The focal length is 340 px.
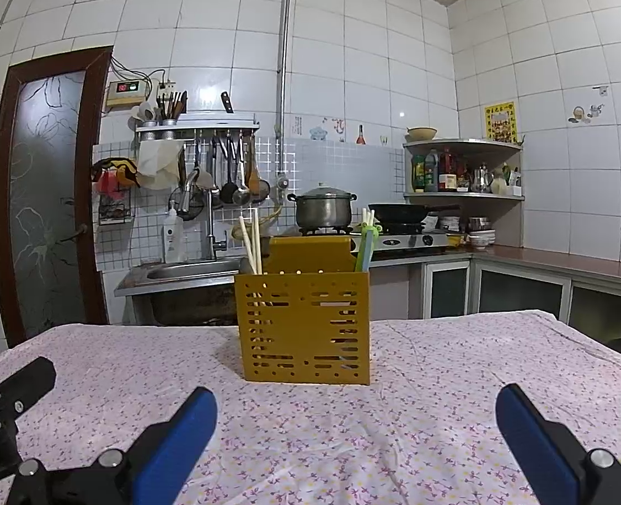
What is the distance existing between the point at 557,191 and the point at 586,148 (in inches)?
12.65

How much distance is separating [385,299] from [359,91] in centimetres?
125.6

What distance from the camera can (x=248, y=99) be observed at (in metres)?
1.621

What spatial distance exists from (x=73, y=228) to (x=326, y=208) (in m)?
1.211

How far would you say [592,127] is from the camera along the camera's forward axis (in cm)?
126.9

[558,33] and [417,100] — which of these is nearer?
[558,33]

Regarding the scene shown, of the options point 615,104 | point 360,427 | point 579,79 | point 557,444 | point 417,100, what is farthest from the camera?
point 417,100

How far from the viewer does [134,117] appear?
138.5 centimetres

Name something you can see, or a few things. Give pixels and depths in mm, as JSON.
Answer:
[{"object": "chopsticks", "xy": [251, 245], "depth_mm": 448}, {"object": "floral cloth", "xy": [408, 476], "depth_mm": 202}]

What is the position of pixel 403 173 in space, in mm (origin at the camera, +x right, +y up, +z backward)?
(573, 510, -2052)

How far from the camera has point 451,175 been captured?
1.858 meters

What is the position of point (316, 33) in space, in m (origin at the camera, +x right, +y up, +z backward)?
(-0.007, 1.303, -1.718)

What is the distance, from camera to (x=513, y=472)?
0.180 m

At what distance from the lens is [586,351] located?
34.6 cm

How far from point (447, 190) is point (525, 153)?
576mm

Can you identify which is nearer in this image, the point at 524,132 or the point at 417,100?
the point at 524,132

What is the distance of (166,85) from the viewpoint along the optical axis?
1.416m

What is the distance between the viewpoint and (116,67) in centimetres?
131.0
